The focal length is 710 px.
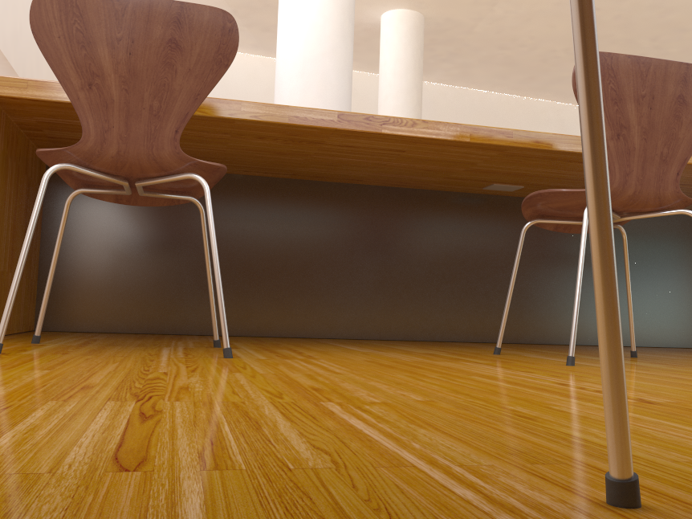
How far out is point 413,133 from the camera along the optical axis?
1858 millimetres

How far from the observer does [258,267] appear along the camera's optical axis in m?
2.47

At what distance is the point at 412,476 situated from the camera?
0.42 m

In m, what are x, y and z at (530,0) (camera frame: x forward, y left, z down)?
(6.53, -1.70, -2.39)

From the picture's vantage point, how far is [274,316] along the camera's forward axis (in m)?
2.47

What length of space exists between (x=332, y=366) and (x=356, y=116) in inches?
31.6

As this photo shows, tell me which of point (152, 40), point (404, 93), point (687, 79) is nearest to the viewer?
point (152, 40)

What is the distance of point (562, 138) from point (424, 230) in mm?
764

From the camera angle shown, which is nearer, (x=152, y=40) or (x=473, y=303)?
(x=152, y=40)

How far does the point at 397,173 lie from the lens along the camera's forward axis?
2358 mm

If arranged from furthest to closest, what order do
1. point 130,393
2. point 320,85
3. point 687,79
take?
point 320,85 > point 687,79 > point 130,393

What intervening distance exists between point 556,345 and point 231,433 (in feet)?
7.65

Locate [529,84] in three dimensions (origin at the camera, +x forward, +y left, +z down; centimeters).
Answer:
(852, -221, -210)

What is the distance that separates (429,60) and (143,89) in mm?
7000

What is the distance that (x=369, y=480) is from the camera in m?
0.41

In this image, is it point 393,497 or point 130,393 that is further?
point 130,393

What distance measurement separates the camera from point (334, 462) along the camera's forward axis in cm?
45

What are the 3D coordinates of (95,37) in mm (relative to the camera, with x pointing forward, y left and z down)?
(1355, 475, -421)

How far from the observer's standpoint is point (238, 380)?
952mm

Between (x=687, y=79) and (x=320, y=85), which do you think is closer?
(x=687, y=79)

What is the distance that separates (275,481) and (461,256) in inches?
90.4

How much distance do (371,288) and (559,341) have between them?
2.53 feet

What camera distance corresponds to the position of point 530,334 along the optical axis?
106 inches
